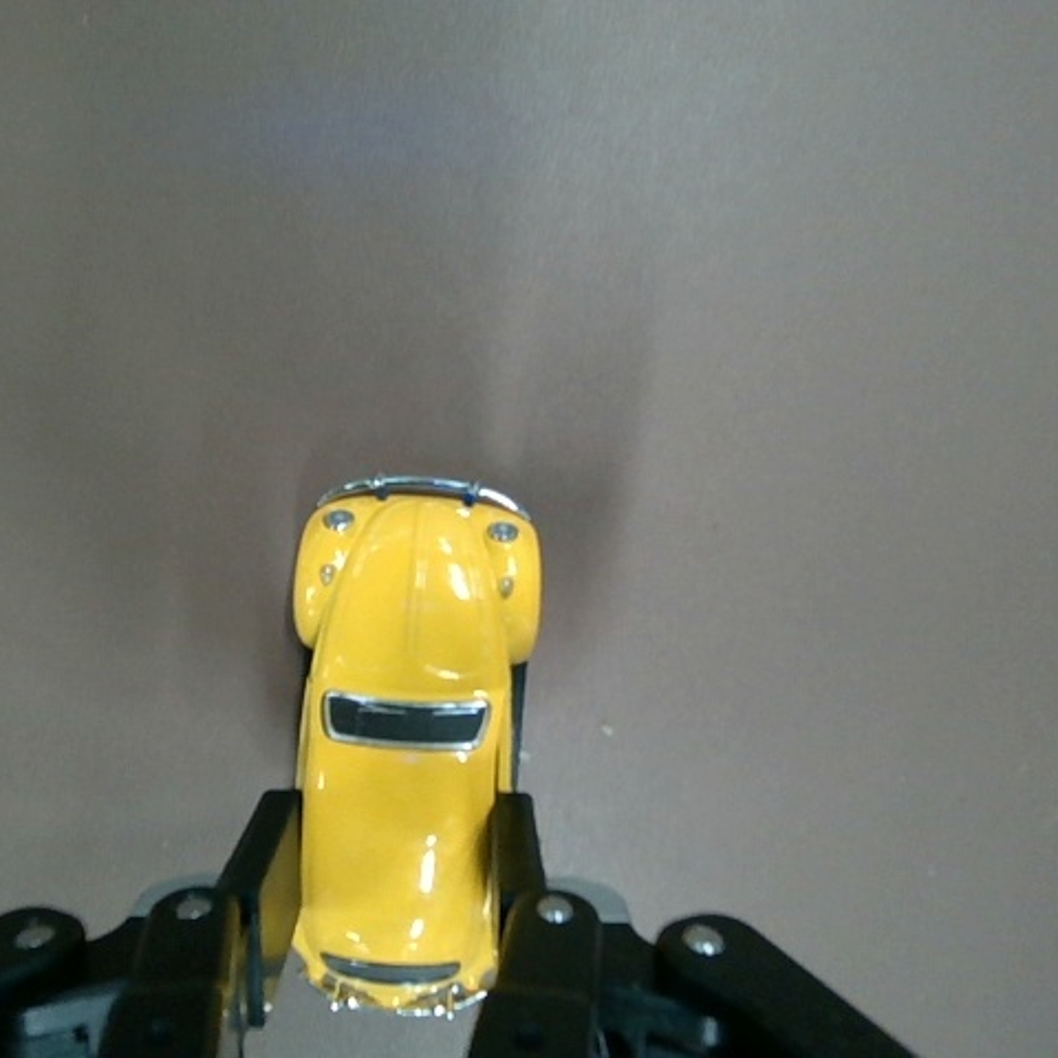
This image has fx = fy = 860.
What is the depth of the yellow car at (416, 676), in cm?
16.1
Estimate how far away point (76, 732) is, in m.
0.177
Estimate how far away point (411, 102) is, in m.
0.162
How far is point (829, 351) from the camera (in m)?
0.172
